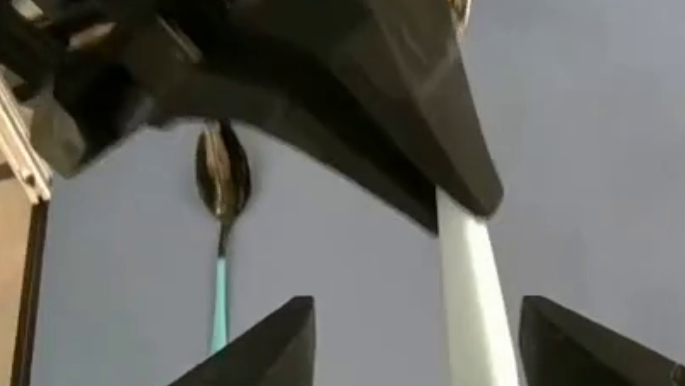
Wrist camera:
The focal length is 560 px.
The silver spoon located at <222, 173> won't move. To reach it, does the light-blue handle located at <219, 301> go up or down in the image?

up

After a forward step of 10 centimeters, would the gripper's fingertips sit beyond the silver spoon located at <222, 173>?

No

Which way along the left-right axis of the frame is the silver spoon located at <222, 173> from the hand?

left

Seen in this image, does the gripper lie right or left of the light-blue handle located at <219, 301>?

right

